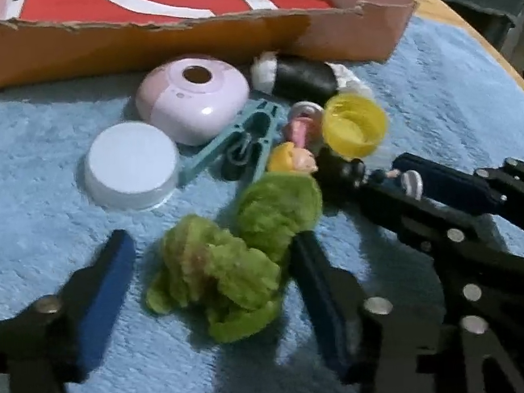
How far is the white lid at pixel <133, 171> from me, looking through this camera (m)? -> ~0.133m
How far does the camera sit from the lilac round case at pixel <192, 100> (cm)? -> ~14.6cm
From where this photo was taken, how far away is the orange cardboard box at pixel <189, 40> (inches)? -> ~6.3in
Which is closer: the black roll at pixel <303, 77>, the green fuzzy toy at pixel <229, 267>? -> the green fuzzy toy
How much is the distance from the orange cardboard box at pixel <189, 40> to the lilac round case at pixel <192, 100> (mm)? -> ~34mm
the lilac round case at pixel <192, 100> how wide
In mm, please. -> ~43mm
